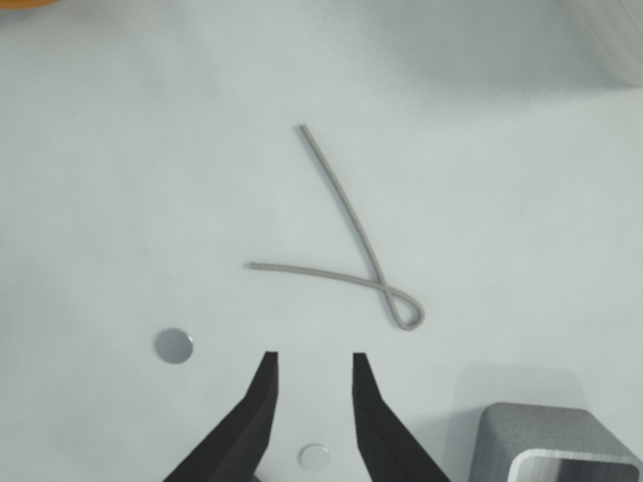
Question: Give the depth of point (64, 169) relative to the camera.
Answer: 243 mm

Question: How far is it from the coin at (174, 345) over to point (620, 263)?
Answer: 280 mm

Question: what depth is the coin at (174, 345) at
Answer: 263 mm

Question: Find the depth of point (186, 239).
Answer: 251 mm

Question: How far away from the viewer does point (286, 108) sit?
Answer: 237 mm

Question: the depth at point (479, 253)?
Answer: 254 mm

